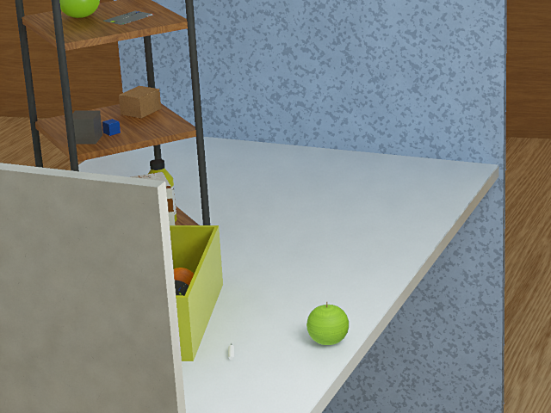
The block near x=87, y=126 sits two hundred seventy-seven centimetres from the camera.
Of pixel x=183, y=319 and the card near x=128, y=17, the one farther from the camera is the card near x=128, y=17.
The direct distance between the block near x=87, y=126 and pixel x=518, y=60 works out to two hundred eighty-nine centimetres.
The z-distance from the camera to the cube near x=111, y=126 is two hundred eighty-one centimetres.
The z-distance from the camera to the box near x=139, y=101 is two hundred eighty-nine centimetres.
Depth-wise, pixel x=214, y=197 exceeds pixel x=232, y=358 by sixty-nine centimetres.
